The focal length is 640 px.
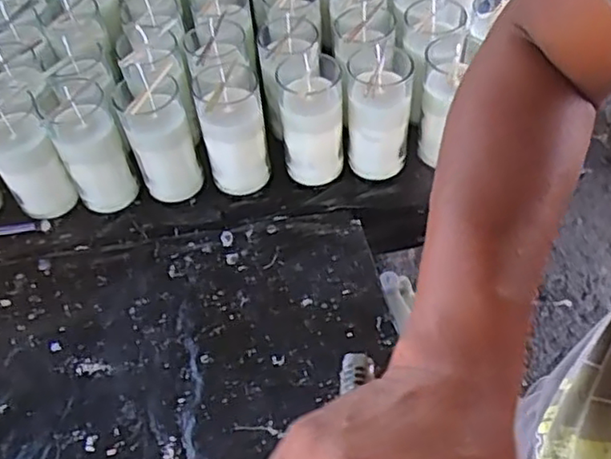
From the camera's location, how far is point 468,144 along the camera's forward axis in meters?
0.340

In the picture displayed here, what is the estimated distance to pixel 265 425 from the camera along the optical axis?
564mm

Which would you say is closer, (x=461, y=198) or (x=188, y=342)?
(x=461, y=198)

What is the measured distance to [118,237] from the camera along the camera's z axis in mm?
695

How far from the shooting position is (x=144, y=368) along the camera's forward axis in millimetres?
606

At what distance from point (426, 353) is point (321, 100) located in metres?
0.413

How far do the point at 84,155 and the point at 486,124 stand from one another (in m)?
0.449

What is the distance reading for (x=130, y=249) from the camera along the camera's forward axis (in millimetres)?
681

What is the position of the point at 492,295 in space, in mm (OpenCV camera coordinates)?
(83, 30, 279)

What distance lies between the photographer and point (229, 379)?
0.590 m

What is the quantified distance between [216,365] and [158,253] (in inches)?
5.80

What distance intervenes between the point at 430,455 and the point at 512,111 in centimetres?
19.3

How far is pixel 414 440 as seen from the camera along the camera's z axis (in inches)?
8.80

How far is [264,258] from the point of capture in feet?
2.200

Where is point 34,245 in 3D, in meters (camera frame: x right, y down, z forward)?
(-0.293, 0.018, 0.691)

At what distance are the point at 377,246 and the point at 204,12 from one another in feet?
1.118

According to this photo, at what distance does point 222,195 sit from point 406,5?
0.298 metres

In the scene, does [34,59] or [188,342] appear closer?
[188,342]

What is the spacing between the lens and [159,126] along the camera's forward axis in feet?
2.114

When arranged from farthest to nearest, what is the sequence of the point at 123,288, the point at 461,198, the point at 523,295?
the point at 123,288 > the point at 461,198 > the point at 523,295

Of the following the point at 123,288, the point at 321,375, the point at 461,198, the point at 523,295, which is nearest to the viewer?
the point at 523,295

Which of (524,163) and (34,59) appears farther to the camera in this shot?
(34,59)

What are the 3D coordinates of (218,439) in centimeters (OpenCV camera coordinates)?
(-7.7, 18.7, 55.6)
